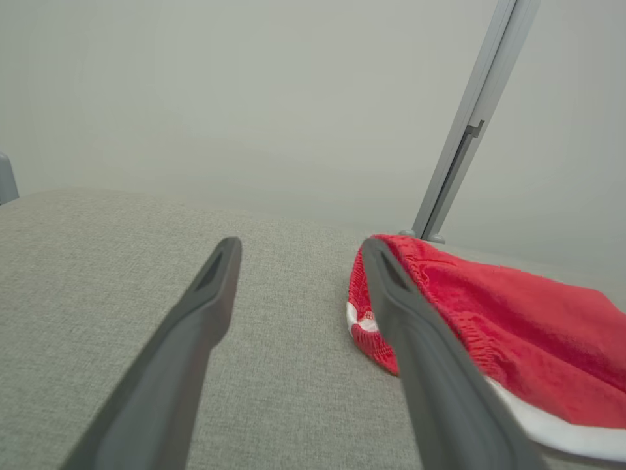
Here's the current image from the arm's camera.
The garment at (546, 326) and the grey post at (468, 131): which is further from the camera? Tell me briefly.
Looks like the grey post.

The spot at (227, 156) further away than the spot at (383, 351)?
yes

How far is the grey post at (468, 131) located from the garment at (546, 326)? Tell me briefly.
Roughly 53.2 centimetres in a straight line.

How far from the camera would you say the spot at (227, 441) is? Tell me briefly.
17.5 centimetres or so.

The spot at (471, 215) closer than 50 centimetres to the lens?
no

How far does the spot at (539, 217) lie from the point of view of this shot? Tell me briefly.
71.8 centimetres, roughly.

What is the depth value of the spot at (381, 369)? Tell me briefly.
Approximately 23.1 centimetres.

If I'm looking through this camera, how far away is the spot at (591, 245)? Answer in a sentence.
The depth is 74.1 centimetres.

